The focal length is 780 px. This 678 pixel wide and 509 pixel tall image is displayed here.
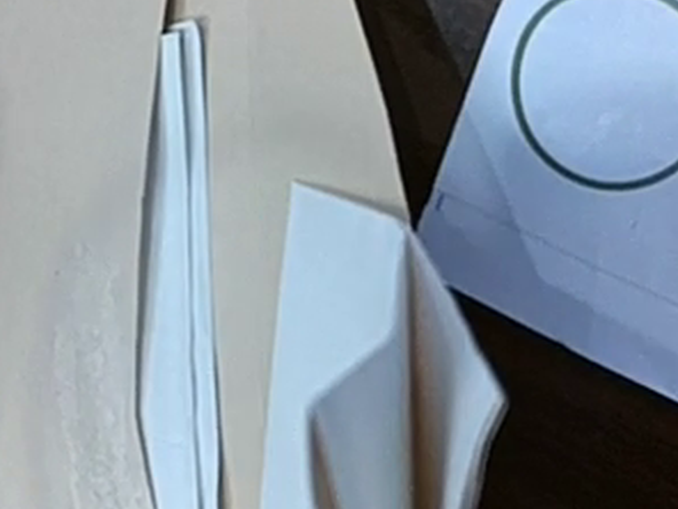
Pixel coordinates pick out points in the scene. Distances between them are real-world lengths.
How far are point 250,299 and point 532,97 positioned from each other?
0.201 feet

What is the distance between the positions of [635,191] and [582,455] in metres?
0.04

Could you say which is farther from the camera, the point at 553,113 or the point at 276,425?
the point at 276,425

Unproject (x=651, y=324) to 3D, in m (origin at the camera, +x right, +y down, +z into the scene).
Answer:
(0.047, 0.010, 0.110)

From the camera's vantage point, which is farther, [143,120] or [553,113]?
[143,120]

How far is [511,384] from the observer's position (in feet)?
0.40

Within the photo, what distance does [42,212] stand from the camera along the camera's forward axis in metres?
0.17

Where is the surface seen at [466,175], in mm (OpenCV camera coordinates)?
(20, -13, 123)

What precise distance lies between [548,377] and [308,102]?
0.06 meters

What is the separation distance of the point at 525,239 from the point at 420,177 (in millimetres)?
21

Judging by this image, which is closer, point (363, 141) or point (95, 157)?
point (363, 141)

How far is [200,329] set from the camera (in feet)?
0.48

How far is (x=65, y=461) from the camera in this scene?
0.17 m

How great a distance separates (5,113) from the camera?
0.563 feet

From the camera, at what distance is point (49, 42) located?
0.16m

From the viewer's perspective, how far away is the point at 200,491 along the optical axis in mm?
147

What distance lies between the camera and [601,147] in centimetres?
11.2

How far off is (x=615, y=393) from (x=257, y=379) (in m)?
0.06

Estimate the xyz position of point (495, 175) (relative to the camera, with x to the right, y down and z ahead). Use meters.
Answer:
(0.025, -0.013, 0.121)

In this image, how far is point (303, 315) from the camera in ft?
0.45

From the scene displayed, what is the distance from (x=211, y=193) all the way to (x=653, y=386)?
0.09m
